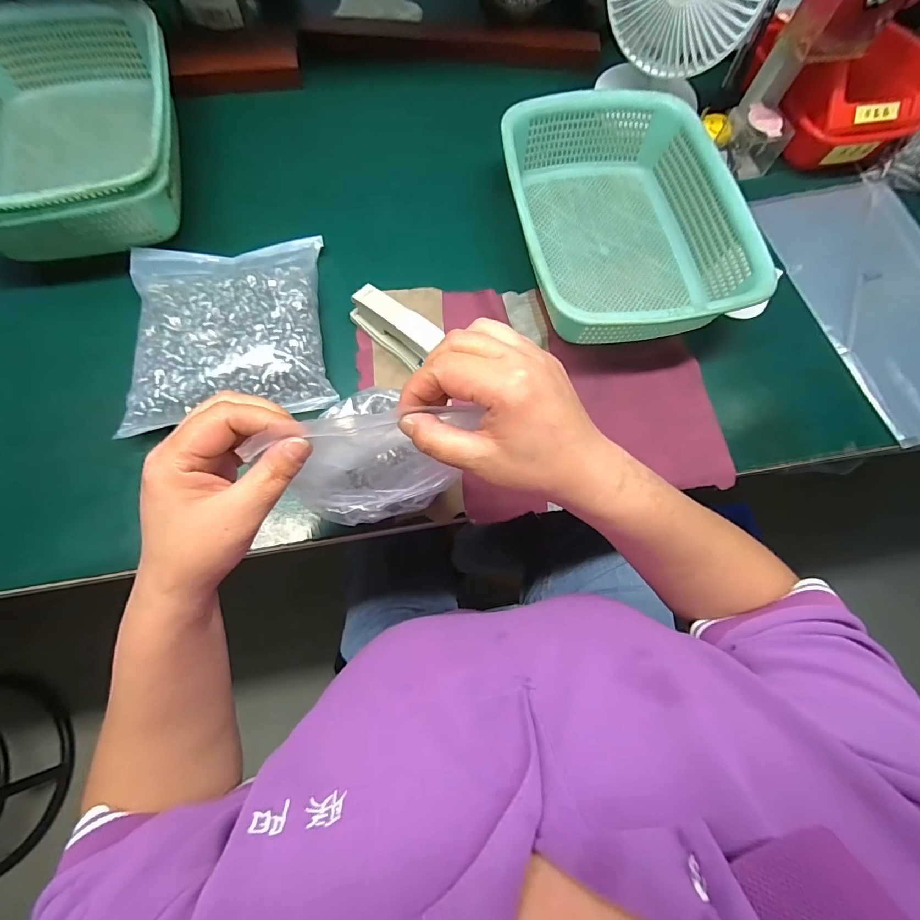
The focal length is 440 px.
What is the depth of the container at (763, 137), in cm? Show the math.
Edge pixels: (758, 102), (758, 178)
Real span: about 9.4 cm
Apparent span = 178 - 102 = 76 px
Distance from the camera = focal length * real span / apparent span = 440 * 9.4 / 76 = 54.4 cm
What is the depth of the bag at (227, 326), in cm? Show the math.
Edge pixels: (126, 396), (339, 396)
Real span: about 20.3 cm
Apparent span = 339 - 126 = 213 px
Distance from the camera = focal length * real span / apparent span = 440 * 20.3 / 213 = 41.9 cm
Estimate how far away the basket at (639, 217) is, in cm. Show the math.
Edge pixels: (607, 90), (673, 336)
Real span: about 27.3 cm
Apparent span = sqrt((673 - 607)^2 + (336 - 90)^2) = 255 px
Distance from the camera = focal length * real span / apparent span = 440 * 27.3 / 255 = 47.1 cm
